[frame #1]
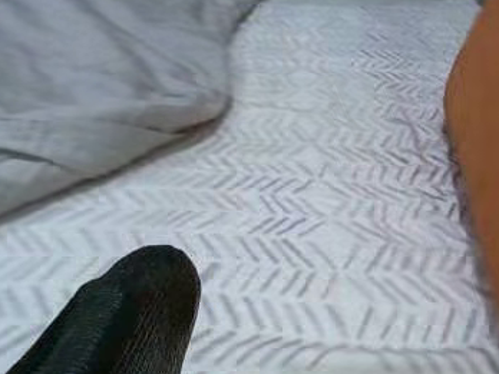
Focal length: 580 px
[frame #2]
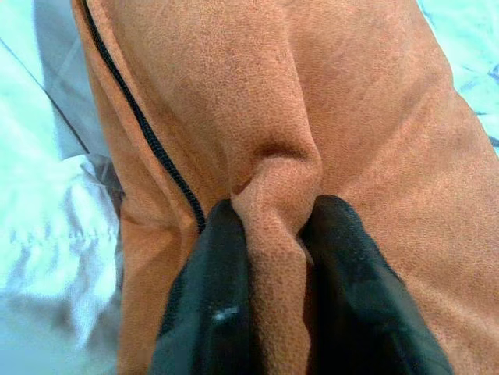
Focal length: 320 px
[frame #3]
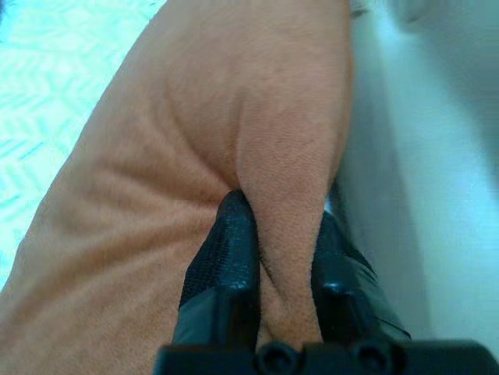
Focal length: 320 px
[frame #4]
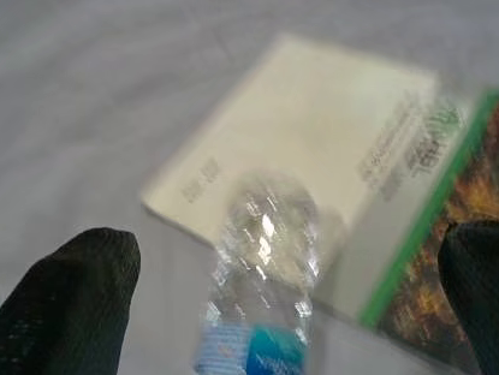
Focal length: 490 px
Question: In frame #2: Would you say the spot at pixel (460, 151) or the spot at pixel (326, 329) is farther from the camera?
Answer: spot at pixel (460, 151)

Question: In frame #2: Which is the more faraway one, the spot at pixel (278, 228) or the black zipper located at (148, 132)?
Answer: black zipper located at (148, 132)

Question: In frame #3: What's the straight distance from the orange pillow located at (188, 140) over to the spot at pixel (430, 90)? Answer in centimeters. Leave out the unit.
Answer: 17.3

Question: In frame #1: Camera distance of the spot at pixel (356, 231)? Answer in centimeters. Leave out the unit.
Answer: 51.3

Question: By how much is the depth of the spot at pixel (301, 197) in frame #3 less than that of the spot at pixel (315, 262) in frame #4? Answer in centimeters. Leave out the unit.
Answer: 20.5

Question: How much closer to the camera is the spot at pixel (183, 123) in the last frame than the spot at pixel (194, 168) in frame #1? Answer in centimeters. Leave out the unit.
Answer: 22.5

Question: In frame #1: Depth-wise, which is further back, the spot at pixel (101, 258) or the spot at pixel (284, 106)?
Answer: spot at pixel (284, 106)

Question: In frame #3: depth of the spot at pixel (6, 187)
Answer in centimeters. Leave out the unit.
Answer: 28.1

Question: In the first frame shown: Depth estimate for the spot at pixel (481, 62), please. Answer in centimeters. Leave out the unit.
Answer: 54.3

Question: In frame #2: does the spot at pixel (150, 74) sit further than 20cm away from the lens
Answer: No

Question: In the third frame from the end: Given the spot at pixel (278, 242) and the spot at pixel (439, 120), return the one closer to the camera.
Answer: spot at pixel (278, 242)

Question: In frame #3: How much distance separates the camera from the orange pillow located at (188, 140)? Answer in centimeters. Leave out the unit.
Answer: 11.3

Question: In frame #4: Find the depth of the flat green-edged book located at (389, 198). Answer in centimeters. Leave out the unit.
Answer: 29.2

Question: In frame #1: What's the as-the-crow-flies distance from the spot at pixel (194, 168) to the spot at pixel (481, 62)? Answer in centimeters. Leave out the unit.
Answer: 30.3

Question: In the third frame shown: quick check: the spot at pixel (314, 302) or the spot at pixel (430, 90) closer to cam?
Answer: spot at pixel (314, 302)

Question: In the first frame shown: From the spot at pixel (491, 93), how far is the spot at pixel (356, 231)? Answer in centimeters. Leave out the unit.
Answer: 17.1

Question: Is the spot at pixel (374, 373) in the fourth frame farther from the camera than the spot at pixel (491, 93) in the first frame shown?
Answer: No

